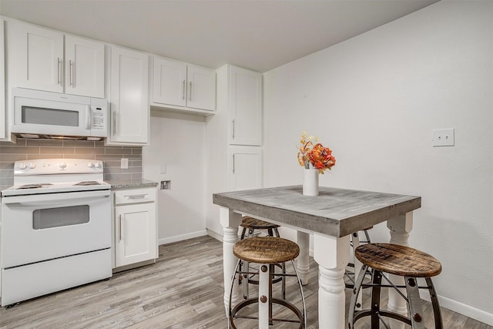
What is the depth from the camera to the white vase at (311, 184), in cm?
175.6
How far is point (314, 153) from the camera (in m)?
1.695
